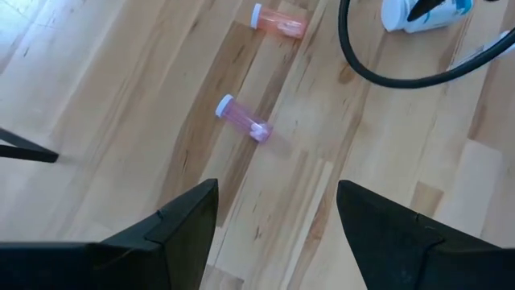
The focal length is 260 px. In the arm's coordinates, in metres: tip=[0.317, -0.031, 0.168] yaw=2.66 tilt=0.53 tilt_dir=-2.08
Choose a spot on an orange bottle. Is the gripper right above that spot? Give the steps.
Orange bottle: pixel (269, 20)
Spot straight below the gripper: (267, 194)
Gap right in the image: about 0.005 m
Gap up in the image: about 0.210 m
Image right, in the arm's axes = (cos(yaw), sin(yaw)) = (cos(2.66), sin(2.66)) = (-0.886, 0.463)
Image up, in the arm's axes = (-sin(yaw), cos(yaw)) = (-0.463, -0.886)
Move = gap right * image right + gap up * image up = 0.005 * (-0.886, 0.463) + 0.210 * (-0.463, -0.886) = (-0.102, -0.184) m
Goal = tip + move = (0.317, -0.031) + (-0.102, -0.184) = (0.215, -0.215) m
Distance to move = sqrt((-0.102)^2 + (-0.184)^2) = 0.210 m
Lined up (within 0.02 m)? 0.210 >= 0.02, so no
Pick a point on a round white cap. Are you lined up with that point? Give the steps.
Round white cap: pixel (228, 97)
Spot straight below the gripper: (267, 194)
Gap right in the image: about -0.042 m
Gap up in the image: about 0.103 m
Image right, in the arm's axes = (cos(yaw), sin(yaw)) = (cos(2.66), sin(2.66)) = (-0.886, 0.463)
Image up, in the arm's axes = (-sin(yaw), cos(yaw)) = (-0.463, -0.886)
Move = gap right * image right + gap up * image up = -0.042 * (-0.886, 0.463) + 0.103 * (-0.463, -0.886) = (-0.010, -0.111) m
Goal = tip + move = (0.317, -0.031) + (-0.010, -0.111) = (0.307, -0.142) m
Distance to move = sqrt((-0.010)^2 + (-0.111)^2) = 0.111 m
Lined up (within 0.02 m)? 0.111 >= 0.02, so no
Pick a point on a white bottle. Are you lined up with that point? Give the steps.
White bottle: pixel (431, 22)
Spot straight below the gripper: (267, 194)
Gap right in the image: about 0.192 m
Gap up in the image: about 0.193 m
Image right, in the arm's axes = (cos(yaw), sin(yaw)) = (cos(2.66), sin(2.66)) = (-0.886, 0.463)
Image up, in the arm's axes = (-sin(yaw), cos(yaw)) = (-0.463, -0.886)
Move = gap right * image right + gap up * image up = 0.192 * (-0.886, 0.463) + 0.193 * (-0.463, -0.886) = (-0.259, -0.082) m
Goal = tip + move = (0.317, -0.031) + (-0.259, -0.082) = (0.058, -0.113) m
Distance to move = sqrt((-0.259)^2 + (-0.082)^2) = 0.272 m
Lined up (within 0.02 m)? 0.272 >= 0.02, so no
